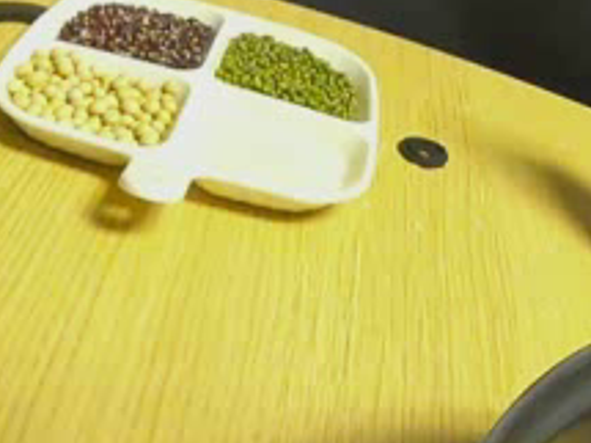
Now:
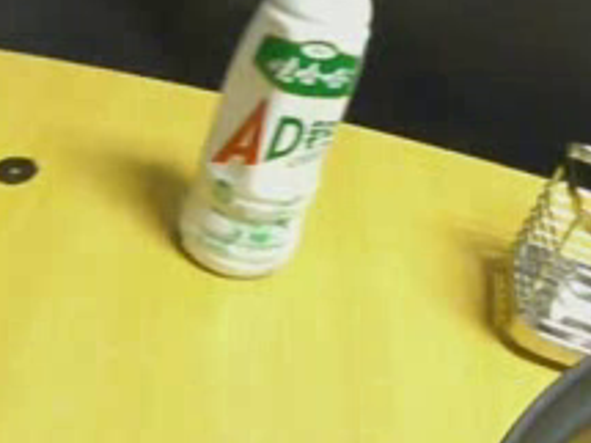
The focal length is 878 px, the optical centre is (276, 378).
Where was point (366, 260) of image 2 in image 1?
out of view
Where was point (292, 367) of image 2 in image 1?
out of view
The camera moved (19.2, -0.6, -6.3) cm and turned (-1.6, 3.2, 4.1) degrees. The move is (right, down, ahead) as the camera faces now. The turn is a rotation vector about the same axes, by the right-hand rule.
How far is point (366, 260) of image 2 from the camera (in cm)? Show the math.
In image 1: out of view, so can't triangulate
Estimated depth ≈ 51.6 cm
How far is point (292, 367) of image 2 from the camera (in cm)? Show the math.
In image 1: out of view, so can't triangulate
Estimated depth ≈ 42.9 cm
